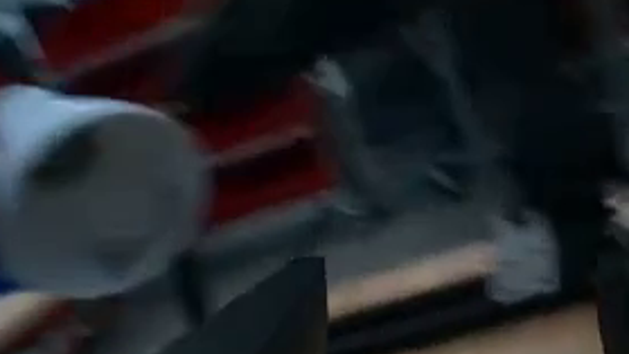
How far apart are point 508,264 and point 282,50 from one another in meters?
0.52

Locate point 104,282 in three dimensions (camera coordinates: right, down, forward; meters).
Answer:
(-0.137, 0.070, 0.503)

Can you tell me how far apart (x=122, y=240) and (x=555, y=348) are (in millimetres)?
314

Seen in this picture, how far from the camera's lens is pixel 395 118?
3.60m

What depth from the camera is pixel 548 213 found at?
0.55 meters

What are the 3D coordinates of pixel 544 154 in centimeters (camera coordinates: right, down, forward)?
(16.7, -1.6, 51.4)

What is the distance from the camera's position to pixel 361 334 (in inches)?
24.99

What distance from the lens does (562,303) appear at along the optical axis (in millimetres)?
558

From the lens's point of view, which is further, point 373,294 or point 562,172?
point 373,294

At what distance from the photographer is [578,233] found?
54.9cm

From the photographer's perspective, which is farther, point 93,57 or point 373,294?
point 93,57

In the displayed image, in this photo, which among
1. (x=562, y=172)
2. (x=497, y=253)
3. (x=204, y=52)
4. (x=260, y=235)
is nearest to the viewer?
(x=204, y=52)

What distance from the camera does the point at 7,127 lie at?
50.3 centimetres

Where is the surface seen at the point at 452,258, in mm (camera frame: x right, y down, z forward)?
(138, 81, 717)

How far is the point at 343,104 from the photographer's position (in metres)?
3.67

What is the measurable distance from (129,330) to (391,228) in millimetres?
1299

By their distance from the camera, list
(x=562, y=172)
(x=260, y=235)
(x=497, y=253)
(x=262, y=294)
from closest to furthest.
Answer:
(x=262, y=294) < (x=562, y=172) < (x=497, y=253) < (x=260, y=235)

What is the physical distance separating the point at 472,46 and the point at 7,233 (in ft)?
1.11

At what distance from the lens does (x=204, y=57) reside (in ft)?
0.59

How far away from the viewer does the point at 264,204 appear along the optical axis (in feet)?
11.80

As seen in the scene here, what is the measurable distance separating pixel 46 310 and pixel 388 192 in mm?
2640

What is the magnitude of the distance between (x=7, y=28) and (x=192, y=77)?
4135 mm

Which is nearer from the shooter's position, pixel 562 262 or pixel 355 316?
pixel 562 262
